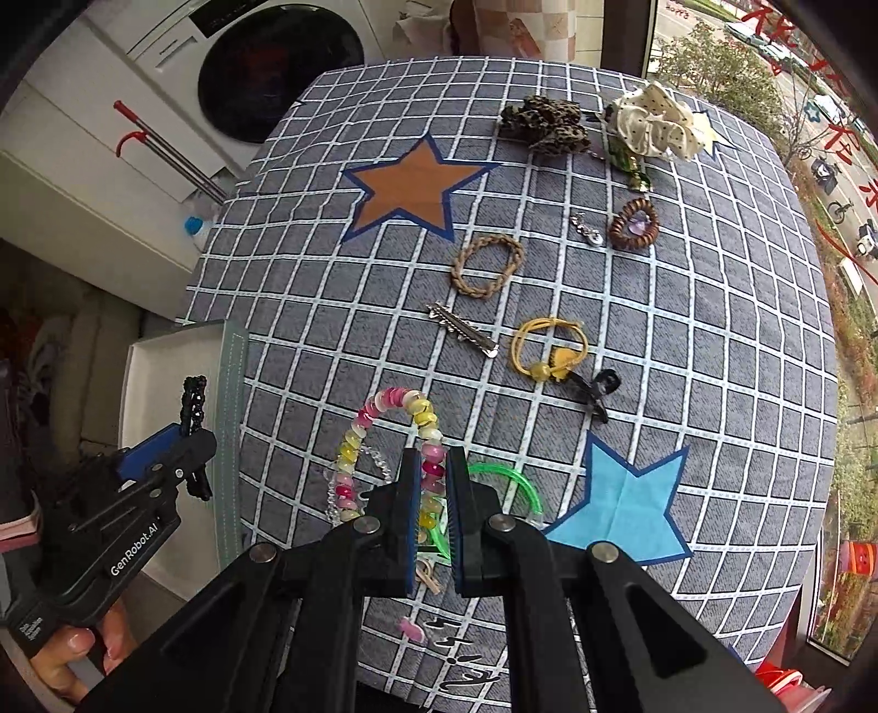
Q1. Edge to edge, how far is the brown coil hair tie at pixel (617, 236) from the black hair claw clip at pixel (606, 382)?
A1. 10.8 centimeters

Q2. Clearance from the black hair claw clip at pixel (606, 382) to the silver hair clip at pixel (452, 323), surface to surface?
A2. 5.3 centimeters

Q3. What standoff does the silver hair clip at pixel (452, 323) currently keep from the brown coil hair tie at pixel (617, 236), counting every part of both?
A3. 13.3 centimeters

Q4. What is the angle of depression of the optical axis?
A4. 71 deg

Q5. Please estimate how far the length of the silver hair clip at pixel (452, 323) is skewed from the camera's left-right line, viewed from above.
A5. 40 deg

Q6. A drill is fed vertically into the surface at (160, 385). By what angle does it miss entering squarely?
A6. 1 deg

